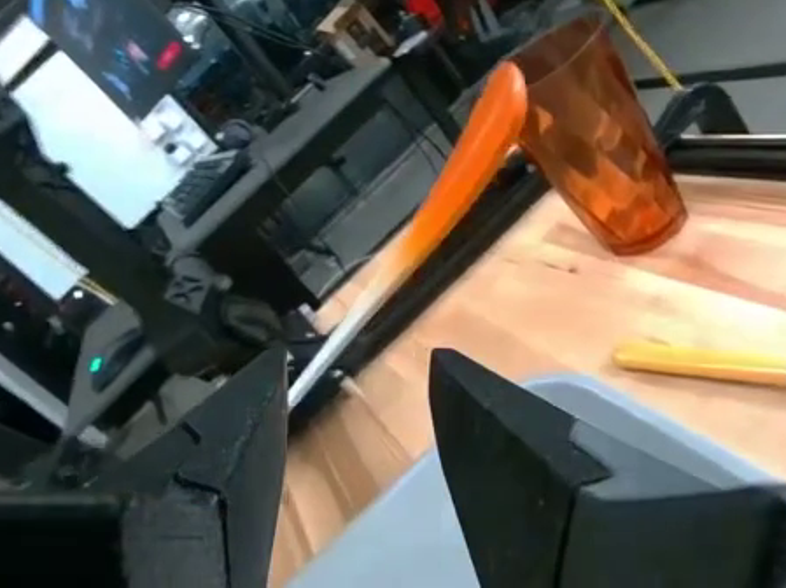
The distance between the lens and the cup is 37.6 centimeters.
Judging from the image, the cup is about 17.1 centimeters long.
